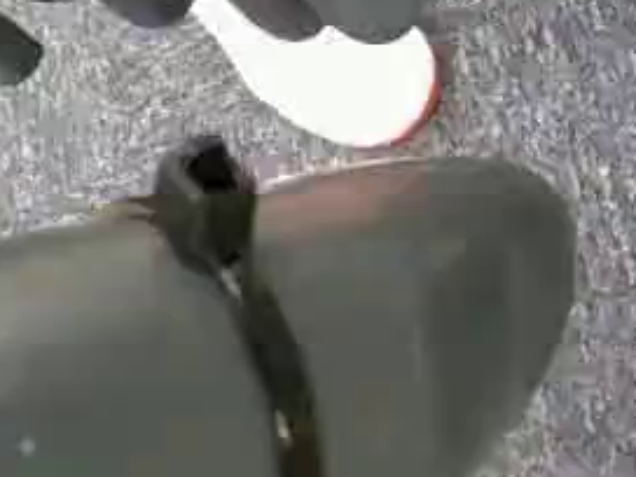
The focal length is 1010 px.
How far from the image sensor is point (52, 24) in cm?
87.1

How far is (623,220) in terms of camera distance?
2.012 ft

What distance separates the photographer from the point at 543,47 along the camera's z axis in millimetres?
653

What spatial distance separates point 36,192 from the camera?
85.8 cm

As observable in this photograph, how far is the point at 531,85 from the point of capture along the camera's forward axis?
0.653 m

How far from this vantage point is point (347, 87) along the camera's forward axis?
0.685 m
